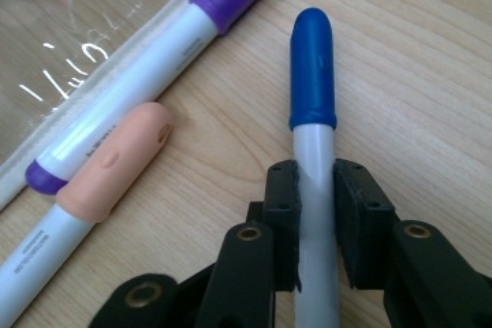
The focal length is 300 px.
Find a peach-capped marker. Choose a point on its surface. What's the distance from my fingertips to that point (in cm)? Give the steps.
Where the fingertips would meet: at (312, 181), depth ≈ 11.2 cm
Peach-capped marker: at (88, 198), depth ≈ 10.1 cm
Forward = object depth - fingertip depth = 10.1 - 11.2 = -1.1 cm
Right of the fingertips ≈ -7.7 cm
Down from the fingertips ≈ 0.5 cm
Total distance = √(forward² + right² + down²) = √((-1.1)² + (-7.7)² + 0.5²) = 7.8 cm
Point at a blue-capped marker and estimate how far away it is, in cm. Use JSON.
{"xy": [312, 116], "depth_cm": 8.8}
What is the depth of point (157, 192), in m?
0.12
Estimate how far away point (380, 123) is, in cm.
11.7
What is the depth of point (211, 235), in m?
0.11
